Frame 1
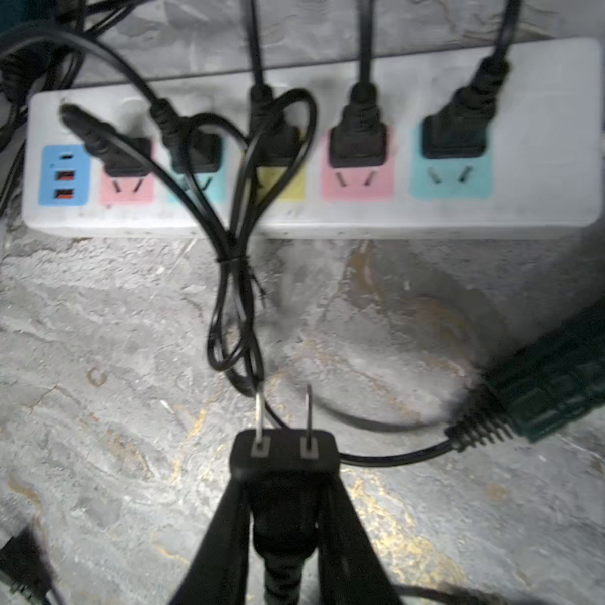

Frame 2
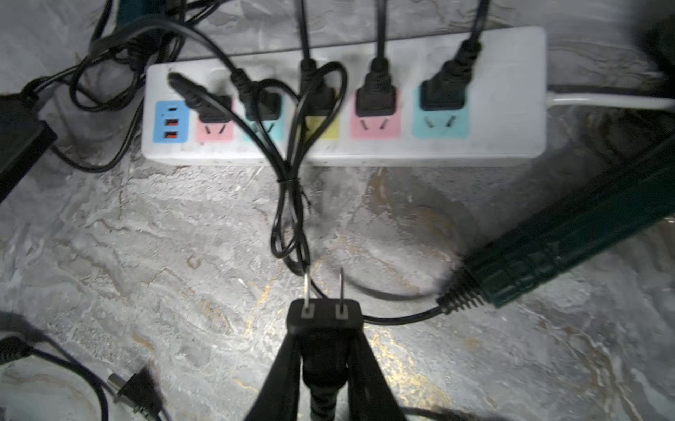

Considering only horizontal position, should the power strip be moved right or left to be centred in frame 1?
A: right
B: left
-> B
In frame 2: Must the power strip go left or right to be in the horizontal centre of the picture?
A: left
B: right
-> A
